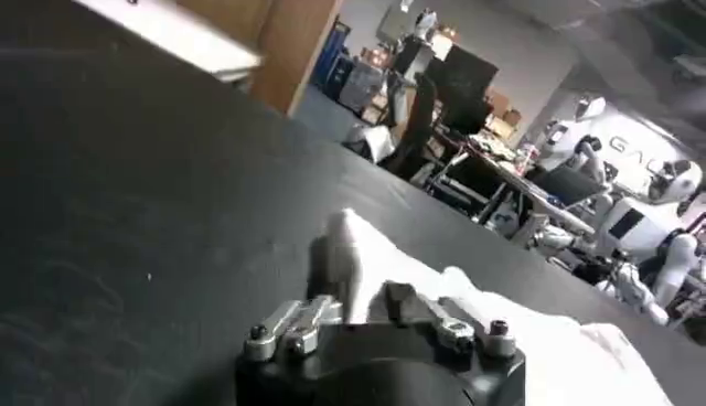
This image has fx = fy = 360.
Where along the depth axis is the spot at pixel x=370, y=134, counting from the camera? 3492 millimeters
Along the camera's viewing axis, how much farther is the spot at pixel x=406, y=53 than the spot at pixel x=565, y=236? 1151 millimeters
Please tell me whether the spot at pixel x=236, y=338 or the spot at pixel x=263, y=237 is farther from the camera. the spot at pixel x=263, y=237
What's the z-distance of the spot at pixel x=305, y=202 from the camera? 349 millimeters
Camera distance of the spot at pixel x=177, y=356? 159 millimeters
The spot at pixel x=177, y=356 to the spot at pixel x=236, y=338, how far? 30 millimeters
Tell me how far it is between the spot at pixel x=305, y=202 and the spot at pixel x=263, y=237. 89 millimeters
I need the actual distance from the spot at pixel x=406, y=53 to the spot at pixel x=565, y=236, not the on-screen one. 2007 millimeters
